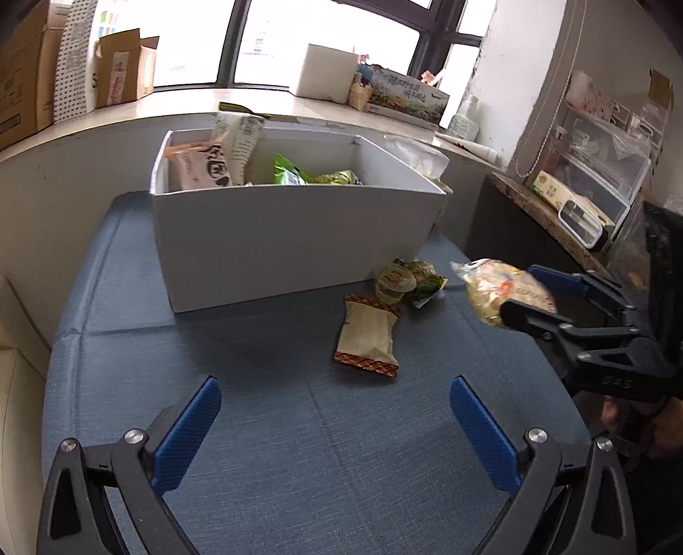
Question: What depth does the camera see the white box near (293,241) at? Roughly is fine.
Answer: 24 cm.

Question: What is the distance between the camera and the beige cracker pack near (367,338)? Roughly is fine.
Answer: 24 cm.

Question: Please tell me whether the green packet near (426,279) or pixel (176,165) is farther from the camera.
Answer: The green packet near (426,279).

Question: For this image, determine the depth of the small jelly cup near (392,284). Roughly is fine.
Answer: 29 cm.

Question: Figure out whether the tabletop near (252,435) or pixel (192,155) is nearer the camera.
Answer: The tabletop near (252,435).

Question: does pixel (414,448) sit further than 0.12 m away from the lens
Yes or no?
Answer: Yes.

